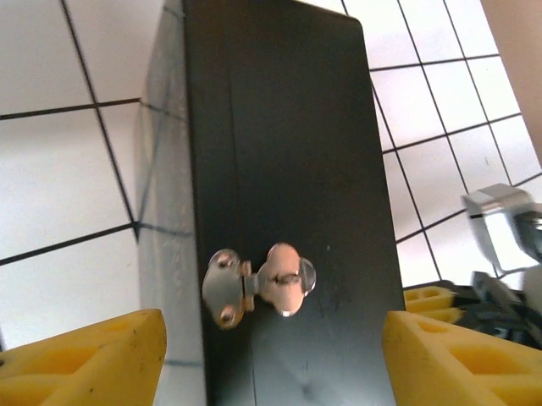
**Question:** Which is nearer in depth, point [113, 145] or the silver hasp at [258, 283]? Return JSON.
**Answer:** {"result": "silver hasp at [258, 283]"}

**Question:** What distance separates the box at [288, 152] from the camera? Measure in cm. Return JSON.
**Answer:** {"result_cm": 12.4}

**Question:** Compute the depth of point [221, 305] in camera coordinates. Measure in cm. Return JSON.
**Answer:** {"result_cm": 10.1}

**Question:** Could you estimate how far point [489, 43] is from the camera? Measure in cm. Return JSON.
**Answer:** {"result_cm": 52.2}

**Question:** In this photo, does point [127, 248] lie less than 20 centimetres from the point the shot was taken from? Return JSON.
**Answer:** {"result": false}

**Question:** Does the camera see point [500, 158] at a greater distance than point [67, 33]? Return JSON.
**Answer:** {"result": true}

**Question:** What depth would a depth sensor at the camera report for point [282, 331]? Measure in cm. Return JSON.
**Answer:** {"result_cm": 11.0}

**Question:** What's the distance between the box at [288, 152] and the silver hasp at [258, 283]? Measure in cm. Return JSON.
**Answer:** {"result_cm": 4.9}

